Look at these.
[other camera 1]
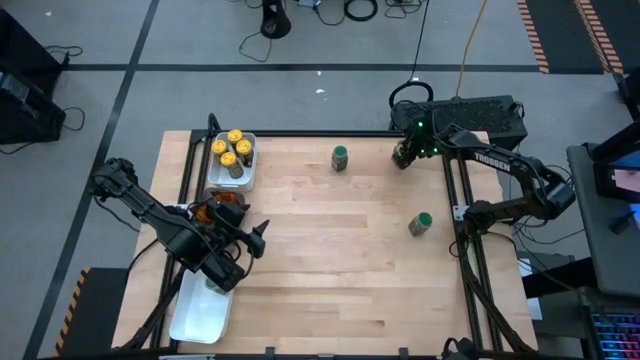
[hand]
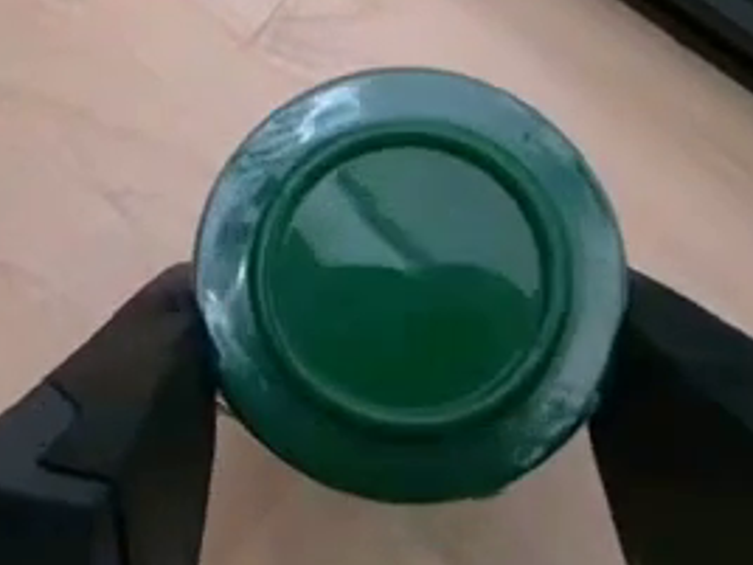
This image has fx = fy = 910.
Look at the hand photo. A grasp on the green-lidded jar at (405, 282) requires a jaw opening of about 4.3 cm.
